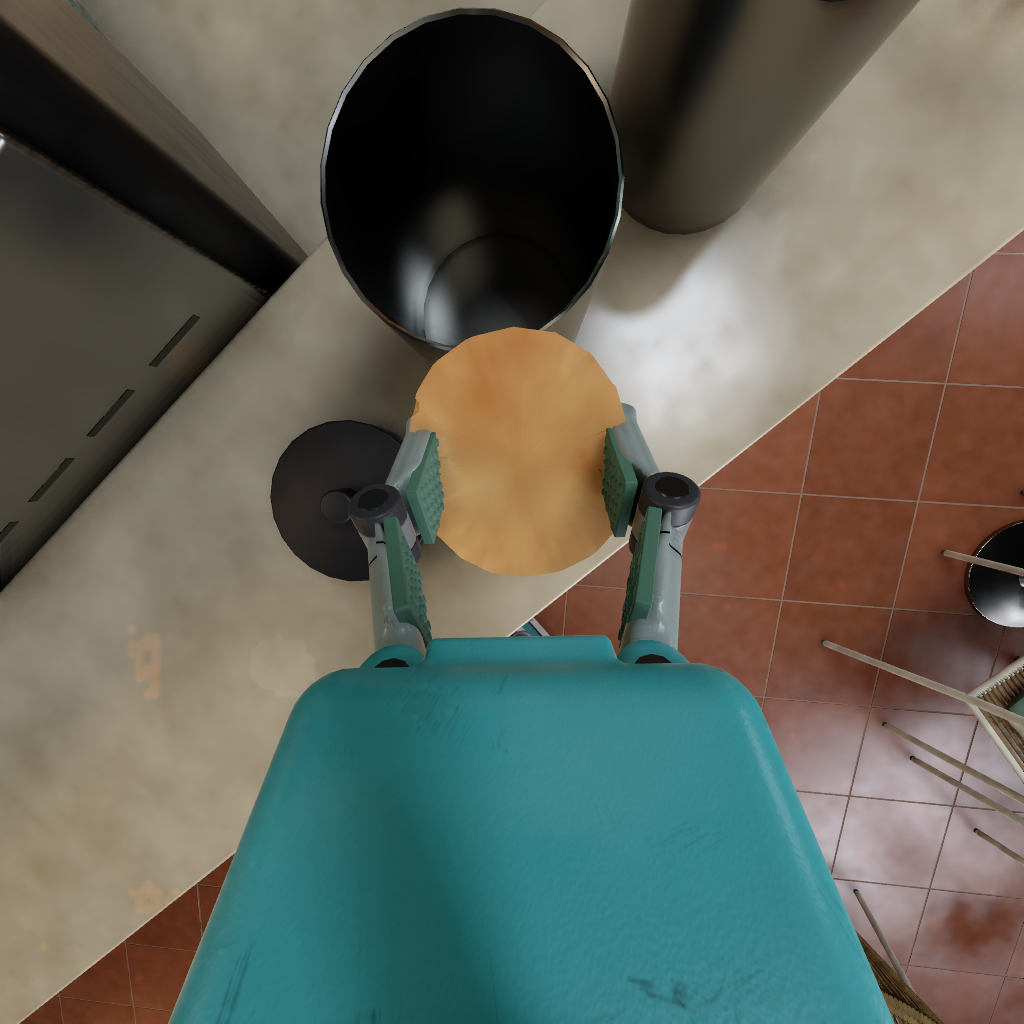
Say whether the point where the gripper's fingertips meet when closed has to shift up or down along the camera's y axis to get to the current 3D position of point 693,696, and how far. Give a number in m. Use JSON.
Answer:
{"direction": "down", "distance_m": 0.047}

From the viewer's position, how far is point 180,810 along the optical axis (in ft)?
1.17

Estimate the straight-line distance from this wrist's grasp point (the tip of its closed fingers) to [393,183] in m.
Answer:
0.16

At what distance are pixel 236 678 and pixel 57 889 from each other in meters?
0.33

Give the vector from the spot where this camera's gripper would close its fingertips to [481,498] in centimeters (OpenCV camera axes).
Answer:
(-1.4, 1.6, 0.0)

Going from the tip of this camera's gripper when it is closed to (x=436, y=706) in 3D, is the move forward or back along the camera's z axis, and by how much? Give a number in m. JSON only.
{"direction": "back", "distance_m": 0.083}

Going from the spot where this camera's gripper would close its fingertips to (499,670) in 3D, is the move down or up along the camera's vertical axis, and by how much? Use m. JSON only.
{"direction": "down", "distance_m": 0.046}

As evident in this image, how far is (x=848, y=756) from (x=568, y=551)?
2091mm

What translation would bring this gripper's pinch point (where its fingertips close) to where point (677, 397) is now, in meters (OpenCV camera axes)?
(0.120, -0.064, 0.140)

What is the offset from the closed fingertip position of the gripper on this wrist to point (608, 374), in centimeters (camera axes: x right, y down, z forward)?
(6.9, -8.1, 14.0)

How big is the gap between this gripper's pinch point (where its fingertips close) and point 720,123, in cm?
19.2

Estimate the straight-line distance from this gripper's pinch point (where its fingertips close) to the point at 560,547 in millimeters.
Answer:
39

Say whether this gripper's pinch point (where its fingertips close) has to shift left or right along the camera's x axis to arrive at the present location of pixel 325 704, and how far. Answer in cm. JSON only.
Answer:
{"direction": "left", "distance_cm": 3.0}

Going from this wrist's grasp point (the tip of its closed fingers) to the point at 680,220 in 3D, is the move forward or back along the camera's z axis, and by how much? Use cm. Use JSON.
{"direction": "forward", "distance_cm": 10.8}

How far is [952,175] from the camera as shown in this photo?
0.801 ft

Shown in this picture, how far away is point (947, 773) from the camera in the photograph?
144.9 centimetres

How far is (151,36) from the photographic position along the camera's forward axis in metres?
0.42

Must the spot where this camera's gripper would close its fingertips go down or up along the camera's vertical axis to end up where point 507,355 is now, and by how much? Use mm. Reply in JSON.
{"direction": "up", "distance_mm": 29}

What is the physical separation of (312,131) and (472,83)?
0.44 m

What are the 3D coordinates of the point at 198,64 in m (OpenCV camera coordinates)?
(-0.362, -0.517, 0.425)
